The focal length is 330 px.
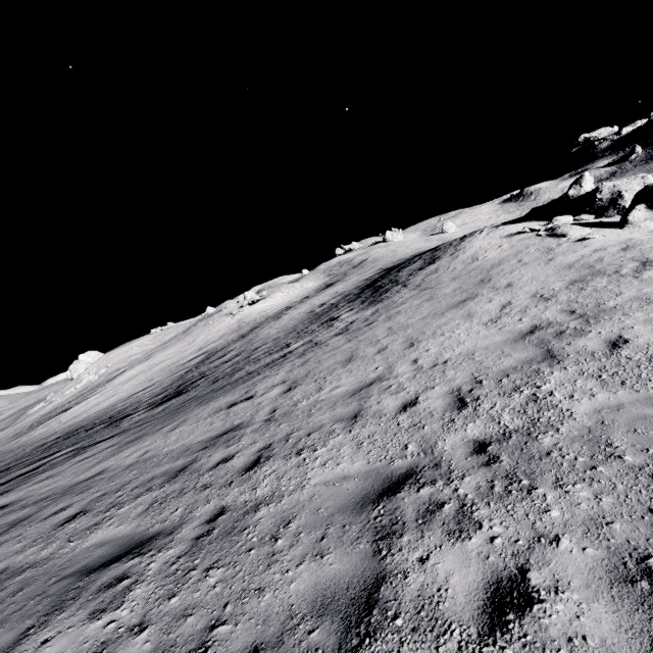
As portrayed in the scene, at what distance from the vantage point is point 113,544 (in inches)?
207

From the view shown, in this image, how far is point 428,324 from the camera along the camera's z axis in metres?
11.2

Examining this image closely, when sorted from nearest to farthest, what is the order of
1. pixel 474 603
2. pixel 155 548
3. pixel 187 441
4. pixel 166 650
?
1. pixel 474 603
2. pixel 166 650
3. pixel 155 548
4. pixel 187 441

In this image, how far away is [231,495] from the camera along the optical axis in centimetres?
556

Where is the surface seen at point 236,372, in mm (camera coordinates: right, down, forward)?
(-4749, 2442, 17172)

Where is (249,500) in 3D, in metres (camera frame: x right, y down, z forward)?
(-1.24, 2.80, 5.25)

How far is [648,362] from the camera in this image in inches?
212

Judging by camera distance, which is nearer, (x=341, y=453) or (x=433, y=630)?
(x=433, y=630)

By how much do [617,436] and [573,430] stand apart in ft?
1.53

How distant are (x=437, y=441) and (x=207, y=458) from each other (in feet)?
17.0

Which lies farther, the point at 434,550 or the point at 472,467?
the point at 472,467

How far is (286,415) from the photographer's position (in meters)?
8.49

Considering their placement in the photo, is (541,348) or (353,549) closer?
(353,549)

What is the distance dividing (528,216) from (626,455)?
74.8ft

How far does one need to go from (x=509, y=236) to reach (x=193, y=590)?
2151 centimetres

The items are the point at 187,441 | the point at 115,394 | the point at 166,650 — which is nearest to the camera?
the point at 166,650

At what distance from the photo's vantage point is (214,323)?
43.6 metres

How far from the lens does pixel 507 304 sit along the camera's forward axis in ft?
33.7

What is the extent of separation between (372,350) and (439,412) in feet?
16.8

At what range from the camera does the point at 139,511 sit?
20.0 feet

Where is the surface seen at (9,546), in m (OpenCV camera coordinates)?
(-6.30, 4.37, 6.50)

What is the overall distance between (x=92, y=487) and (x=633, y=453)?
35.6 ft

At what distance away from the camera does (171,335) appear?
170 ft
